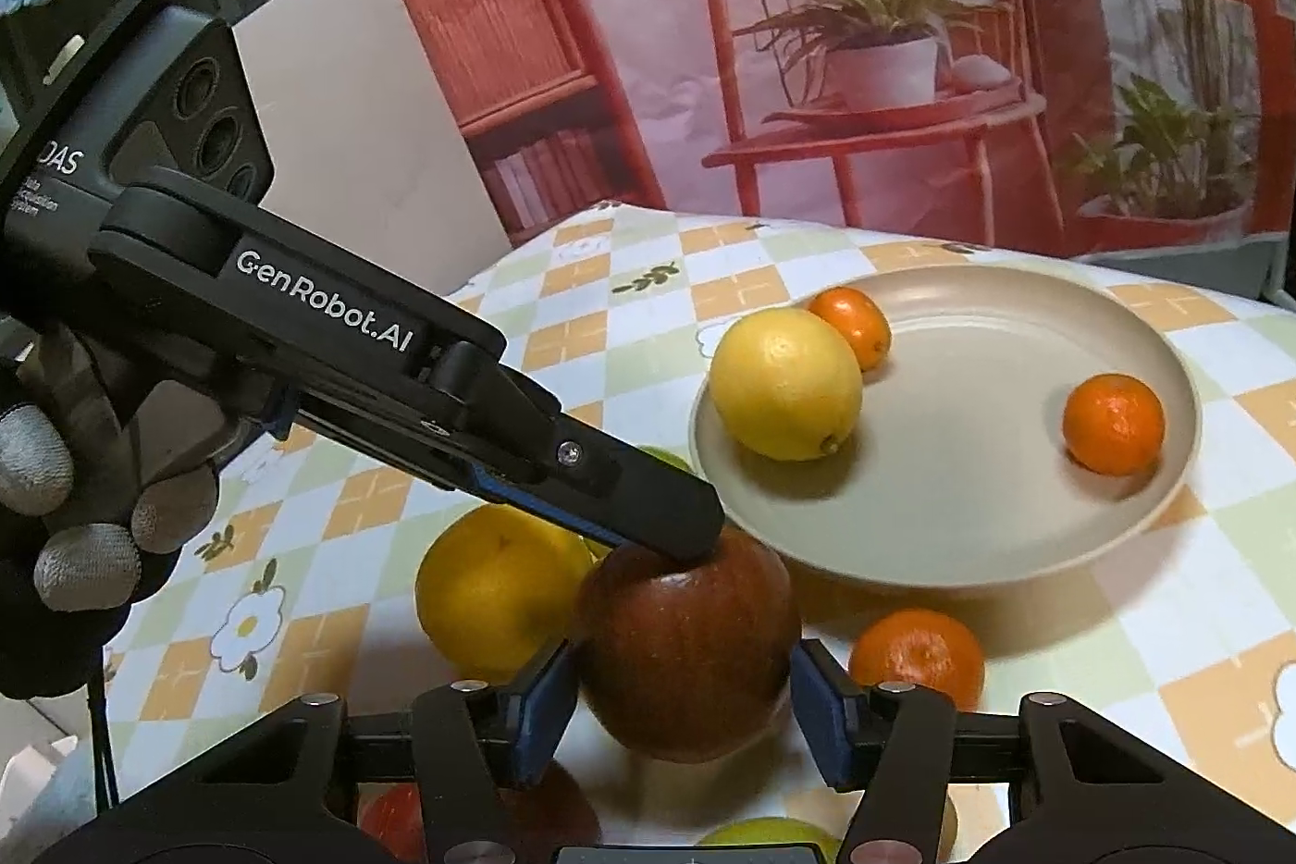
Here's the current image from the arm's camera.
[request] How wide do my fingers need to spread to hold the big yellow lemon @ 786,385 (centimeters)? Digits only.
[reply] 5.5
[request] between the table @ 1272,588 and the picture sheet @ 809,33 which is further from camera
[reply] picture sheet
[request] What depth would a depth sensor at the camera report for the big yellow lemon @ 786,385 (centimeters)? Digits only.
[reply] 23.4
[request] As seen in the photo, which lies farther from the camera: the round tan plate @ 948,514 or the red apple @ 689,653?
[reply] round tan plate
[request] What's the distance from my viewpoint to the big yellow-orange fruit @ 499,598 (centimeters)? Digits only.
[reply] 19.8
